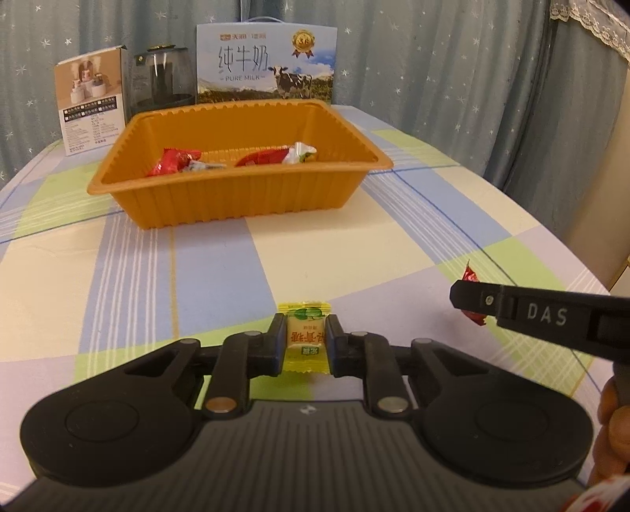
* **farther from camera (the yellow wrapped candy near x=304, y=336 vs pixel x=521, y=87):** pixel x=521, y=87
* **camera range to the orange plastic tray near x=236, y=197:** 25 cm
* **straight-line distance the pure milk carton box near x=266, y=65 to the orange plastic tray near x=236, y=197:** 37 cm
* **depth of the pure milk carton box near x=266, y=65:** 47 cm
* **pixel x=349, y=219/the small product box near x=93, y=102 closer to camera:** pixel x=349, y=219
